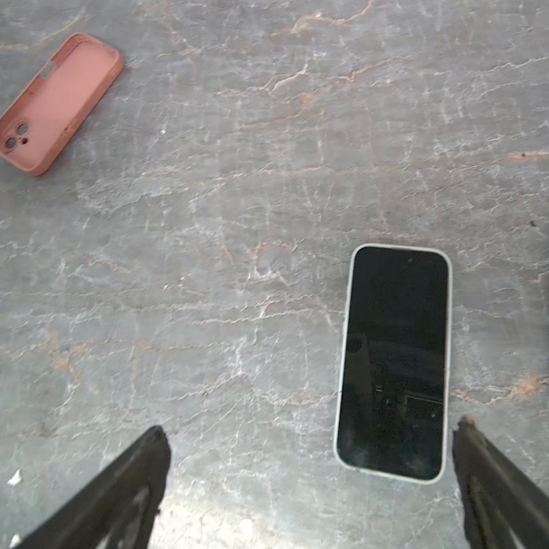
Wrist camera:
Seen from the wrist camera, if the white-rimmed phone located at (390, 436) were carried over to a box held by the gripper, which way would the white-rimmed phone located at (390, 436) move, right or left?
Left.
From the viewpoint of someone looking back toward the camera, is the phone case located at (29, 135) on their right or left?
Right.
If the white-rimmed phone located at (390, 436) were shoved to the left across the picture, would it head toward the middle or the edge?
The middle.
